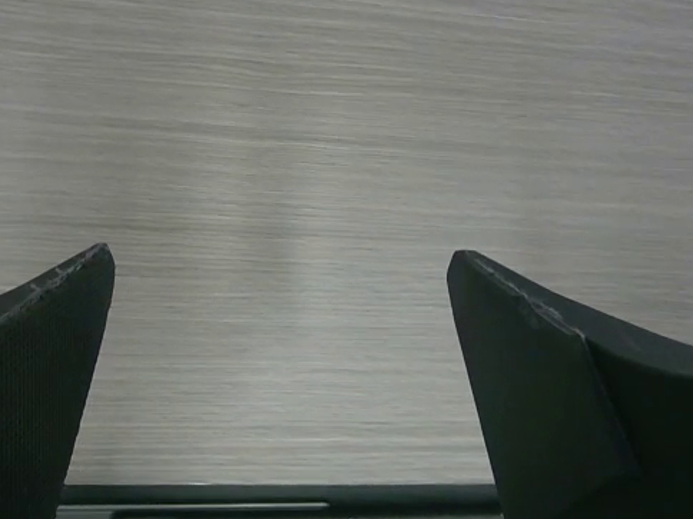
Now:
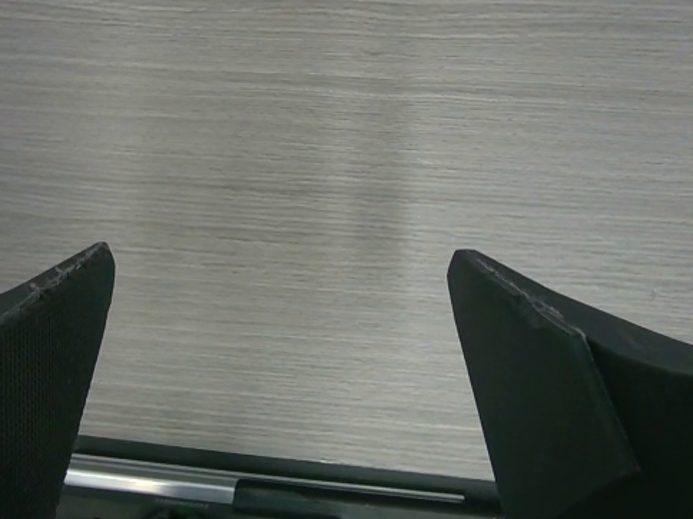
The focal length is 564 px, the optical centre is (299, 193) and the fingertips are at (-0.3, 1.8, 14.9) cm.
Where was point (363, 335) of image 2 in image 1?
[234, 361]
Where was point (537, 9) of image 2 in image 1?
[380, 72]
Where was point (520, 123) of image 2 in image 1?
[369, 169]
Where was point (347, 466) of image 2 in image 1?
[218, 486]
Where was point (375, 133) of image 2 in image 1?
[243, 176]
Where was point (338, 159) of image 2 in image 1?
[210, 199]
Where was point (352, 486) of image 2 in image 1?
[223, 506]
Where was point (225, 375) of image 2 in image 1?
[101, 407]
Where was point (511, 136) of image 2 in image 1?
[363, 180]
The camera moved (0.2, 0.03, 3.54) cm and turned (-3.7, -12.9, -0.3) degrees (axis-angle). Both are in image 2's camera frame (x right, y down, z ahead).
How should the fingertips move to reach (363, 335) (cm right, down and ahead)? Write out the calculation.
Match in image 1: (234, 361)
Lens distortion: small
Corrected for the turn = (234, 361) rotated by (3.7, 12.9, 0.3) degrees = (361, 322)
Shift in y = 322 − 335 = -13 px
Pixels from centre = 322 − 193 = 129 px
Depth = (focal length × move down − pixels from centre × move ahead) / shift = (564 × 0.03 − 129 × 3.54) / (-13) = (16.92 − 456.66) / (-13) = -439.74 / (-13) = 33.8 cm
Right of the camera = (x − centre x) × depth / focal length = (363 − 299) × 33.8 / 564 = 3.8 cm
Down from the camera = (y − centre y) × depth / focal length = (335 − 193) × 33.8 / 564 = 8.5 cm
From the fingertips = (right, down, depth) − fingertips = (3.8, 8.5, 33.8) − (-0.3, 1.8, 14.9) = (4.1, 6.7, 18.9) cm
Between the fingers? no
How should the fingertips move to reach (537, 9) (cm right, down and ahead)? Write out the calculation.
Match in image 1: (380, 72)
Lens distortion: small, but there's too little parallax to triangulate reliably
Estimated depth ≈ 32.6 cm
Right of the camera ≈ 13.9 cm
Down from the camera ≈ -10.7 cm
From the fingertips = (right, down, depth) − fingertips = (13.9, -10.7, 32.6) − (-0.3, 1.8, 14.9) = (14.2, -12.5, 17.7) cm
Between the fingers? no
